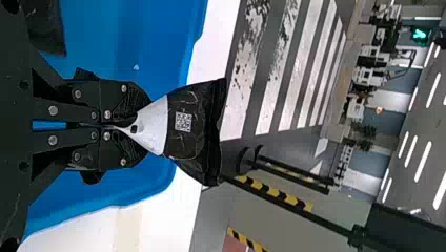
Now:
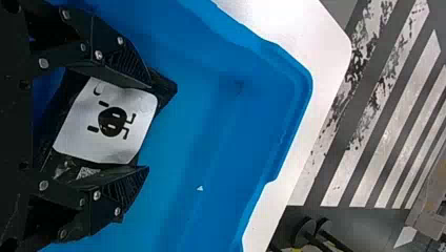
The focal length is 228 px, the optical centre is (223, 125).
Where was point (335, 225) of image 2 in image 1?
[269, 149]
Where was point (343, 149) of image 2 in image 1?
[265, 81]
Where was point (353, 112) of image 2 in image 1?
[269, 45]
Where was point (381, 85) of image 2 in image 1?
[287, 16]
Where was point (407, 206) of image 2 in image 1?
[319, 122]
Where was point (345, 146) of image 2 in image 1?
[266, 77]
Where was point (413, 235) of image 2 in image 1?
[326, 144]
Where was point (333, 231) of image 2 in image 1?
[269, 154]
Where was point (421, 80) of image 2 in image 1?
[317, 9]
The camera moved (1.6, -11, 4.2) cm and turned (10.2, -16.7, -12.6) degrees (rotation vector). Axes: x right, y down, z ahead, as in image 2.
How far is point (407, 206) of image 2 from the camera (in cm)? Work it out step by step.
Same point in image 1: (319, 122)
Lens distortion: small
Without the rotation = (319, 122) rotated by (-10.2, 16.7, 12.6) degrees = (407, 201)
Parallax in y = 201 - 206 = -5 px, too small to triangulate
Estimated depth ~ 462.7 cm
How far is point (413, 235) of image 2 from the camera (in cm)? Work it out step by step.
Same point in image 1: (326, 144)
Lens distortion: small
Without the rotation = (326, 144) rotated by (-10.2, 16.7, 12.6) degrees = (414, 231)
Parallax in y = 231 - 235 = -4 px, too small to triangulate
Estimated depth ~ 609.3 cm
